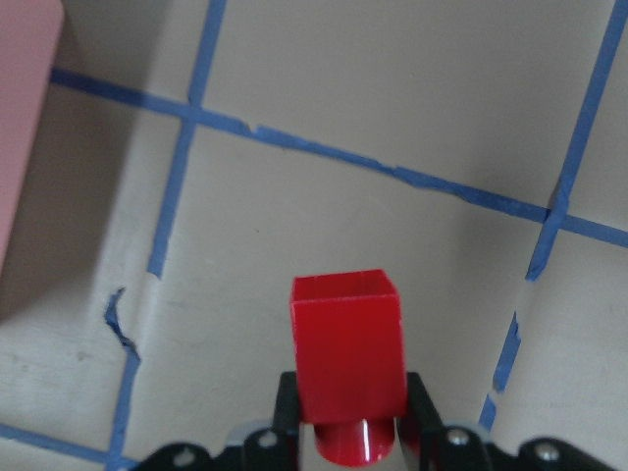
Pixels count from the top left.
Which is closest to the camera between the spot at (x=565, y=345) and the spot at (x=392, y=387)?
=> the spot at (x=392, y=387)
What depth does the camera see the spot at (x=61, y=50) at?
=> 276 millimeters
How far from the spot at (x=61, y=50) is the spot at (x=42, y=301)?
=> 159 millimeters
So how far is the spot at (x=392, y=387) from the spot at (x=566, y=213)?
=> 217 millimeters
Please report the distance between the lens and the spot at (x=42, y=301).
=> 297 millimeters
